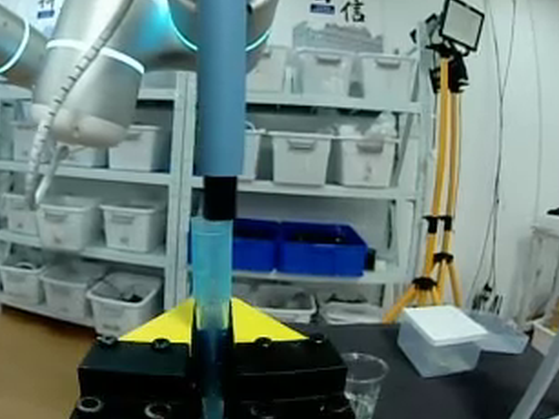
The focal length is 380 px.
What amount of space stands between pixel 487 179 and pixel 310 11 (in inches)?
63.79

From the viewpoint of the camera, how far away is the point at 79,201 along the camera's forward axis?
6.298 feet

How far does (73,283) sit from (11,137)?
110.2 cm

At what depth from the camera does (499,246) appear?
2405 millimetres

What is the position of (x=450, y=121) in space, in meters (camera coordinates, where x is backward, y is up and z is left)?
(-1.936, 0.452, -0.960)

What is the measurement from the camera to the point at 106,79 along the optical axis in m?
0.30

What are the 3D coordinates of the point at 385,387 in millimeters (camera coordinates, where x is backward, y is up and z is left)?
(-490, -252, -156)

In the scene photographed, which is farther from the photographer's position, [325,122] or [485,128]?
[485,128]

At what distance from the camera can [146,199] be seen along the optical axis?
88.94 inches

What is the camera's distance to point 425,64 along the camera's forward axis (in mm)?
1753

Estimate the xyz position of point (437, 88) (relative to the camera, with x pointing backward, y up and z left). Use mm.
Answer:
(-1803, 592, -840)

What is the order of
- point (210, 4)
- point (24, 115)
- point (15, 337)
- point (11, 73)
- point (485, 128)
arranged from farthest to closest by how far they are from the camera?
point (485, 128) → point (24, 115) → point (15, 337) → point (11, 73) → point (210, 4)

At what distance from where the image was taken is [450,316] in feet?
1.90

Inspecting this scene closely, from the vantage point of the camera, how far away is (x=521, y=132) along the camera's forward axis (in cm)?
233.2

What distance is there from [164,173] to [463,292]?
209.4cm

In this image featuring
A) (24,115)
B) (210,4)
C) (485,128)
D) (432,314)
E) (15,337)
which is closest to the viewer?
(210,4)

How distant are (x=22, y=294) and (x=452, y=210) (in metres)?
2.47

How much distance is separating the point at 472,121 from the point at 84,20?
255.0 centimetres

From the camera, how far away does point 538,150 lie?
2.35 meters

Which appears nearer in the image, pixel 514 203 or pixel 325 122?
pixel 325 122

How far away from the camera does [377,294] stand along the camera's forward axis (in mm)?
2318

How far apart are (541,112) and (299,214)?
1993 millimetres

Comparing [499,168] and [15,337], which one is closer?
[15,337]
